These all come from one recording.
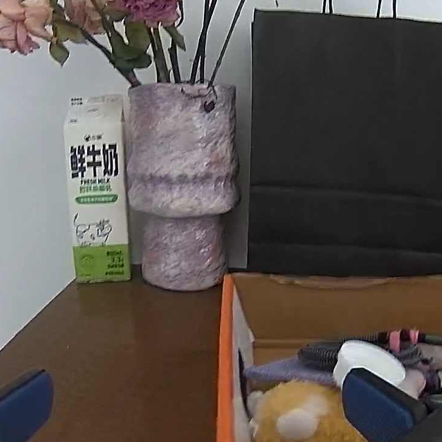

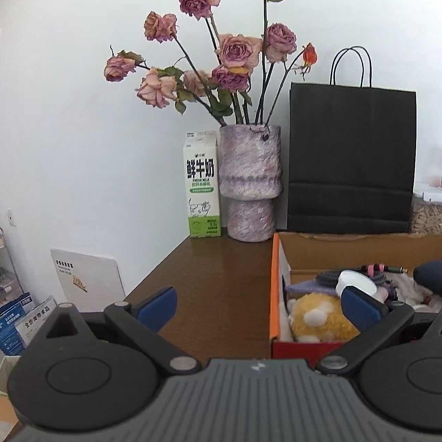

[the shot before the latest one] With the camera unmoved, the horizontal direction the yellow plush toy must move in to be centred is left.
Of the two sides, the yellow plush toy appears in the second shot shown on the right.
